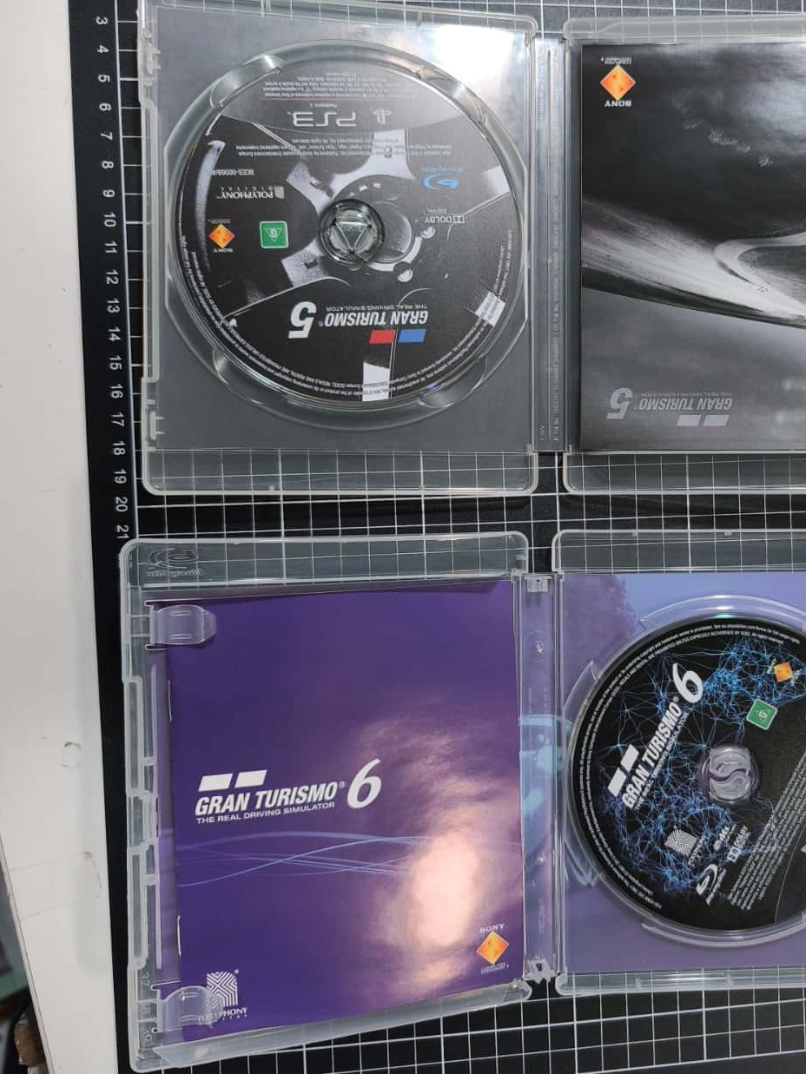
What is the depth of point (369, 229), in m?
0.344
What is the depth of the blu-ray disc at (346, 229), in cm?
34.5
